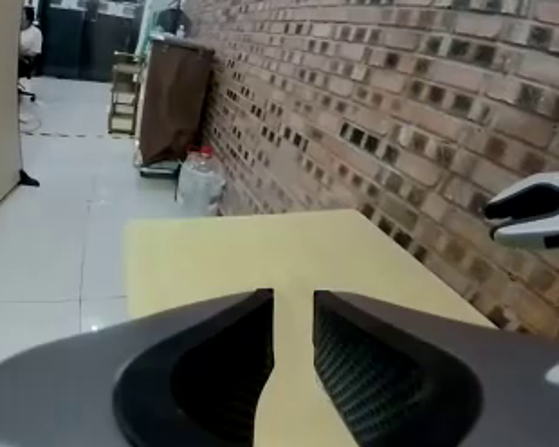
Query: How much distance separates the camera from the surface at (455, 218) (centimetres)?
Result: about 55.0 cm
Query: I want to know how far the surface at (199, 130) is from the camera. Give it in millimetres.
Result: about 2165 mm
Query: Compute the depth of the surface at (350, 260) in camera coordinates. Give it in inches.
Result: about 22.8 in
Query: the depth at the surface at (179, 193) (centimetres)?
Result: about 164.2 cm
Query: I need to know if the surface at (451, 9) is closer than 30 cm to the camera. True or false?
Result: false
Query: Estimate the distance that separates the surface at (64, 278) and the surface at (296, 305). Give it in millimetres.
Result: about 1240 mm
